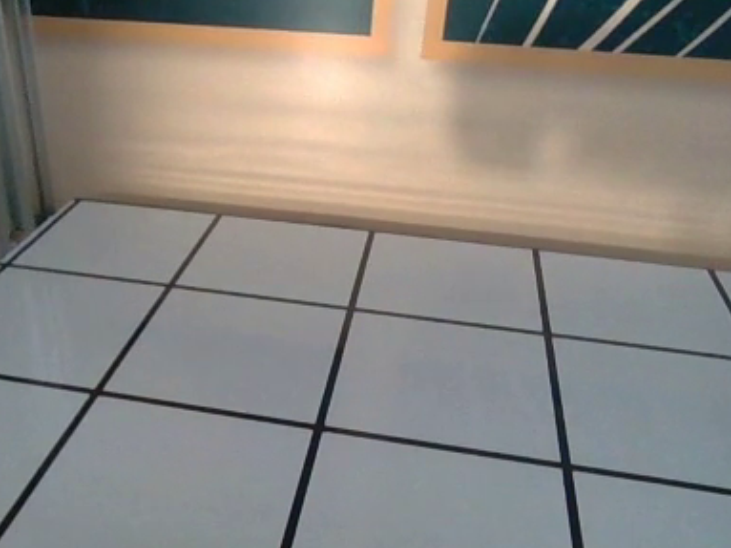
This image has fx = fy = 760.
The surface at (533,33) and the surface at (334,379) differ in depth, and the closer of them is the surface at (334,379).
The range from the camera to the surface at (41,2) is 0.469 m.
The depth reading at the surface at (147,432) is 0.297 m.
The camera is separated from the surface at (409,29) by 0.457 m.
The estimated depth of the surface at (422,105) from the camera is 0.475 m.
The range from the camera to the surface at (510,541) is 0.266 m.
